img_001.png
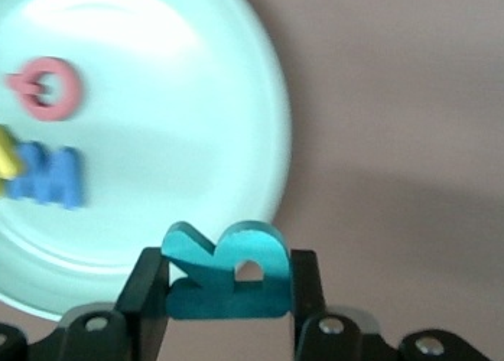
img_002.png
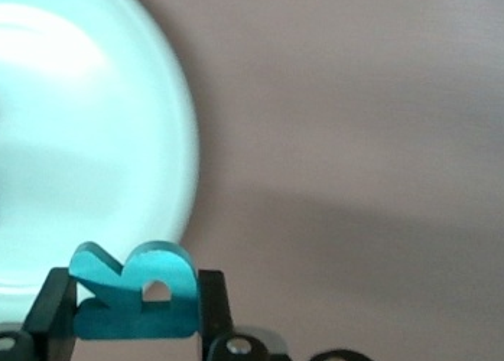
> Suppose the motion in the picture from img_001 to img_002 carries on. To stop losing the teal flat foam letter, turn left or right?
left
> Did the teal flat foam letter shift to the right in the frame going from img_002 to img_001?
yes
